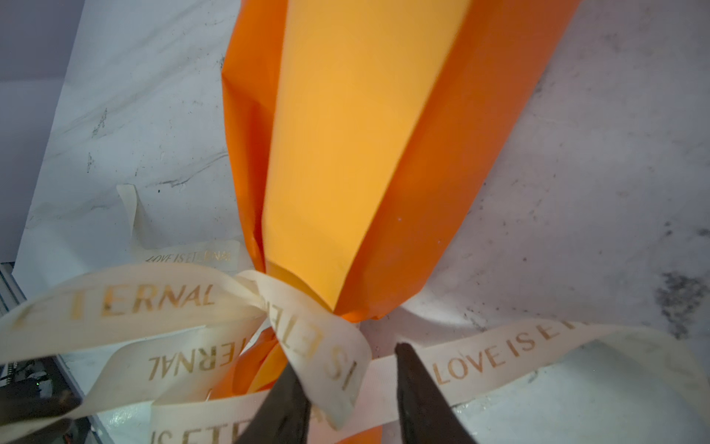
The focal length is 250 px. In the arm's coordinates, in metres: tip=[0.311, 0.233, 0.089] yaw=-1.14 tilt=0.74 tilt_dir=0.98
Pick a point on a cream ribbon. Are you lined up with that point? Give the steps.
Cream ribbon: pixel (314, 330)
Spot straight below the gripper: (347, 357)
Error right in the picture ≈ -0.003 m
Error up in the picture ≈ 0.013 m
Picture right, in the arm's axes = (cos(yaw), sin(yaw)) = (cos(-1.14), sin(-1.14)) = (0.418, -0.909)
Picture up, in the arm's axes = (-sin(yaw), cos(yaw)) = (0.909, 0.418)
Move = error right * picture right + error up * picture up = -0.003 * (0.418, -0.909) + 0.013 * (0.909, 0.418) = (0.011, 0.008) m
Target = tip + move = (0.311, 0.233) + (0.011, 0.008) = (0.322, 0.241) m
Length of the move = sqrt(0.011^2 + 0.008^2) = 0.014 m
Lined up (within 0.02 m)? 0.014 < 0.02, so yes
